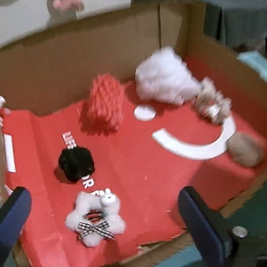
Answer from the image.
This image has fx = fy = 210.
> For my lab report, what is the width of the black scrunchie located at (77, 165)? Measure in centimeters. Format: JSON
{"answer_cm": 4}
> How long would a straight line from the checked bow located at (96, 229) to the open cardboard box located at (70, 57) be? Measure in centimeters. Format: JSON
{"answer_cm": 22}
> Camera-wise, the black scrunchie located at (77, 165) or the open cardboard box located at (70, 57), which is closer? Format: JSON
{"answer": "black scrunchie"}
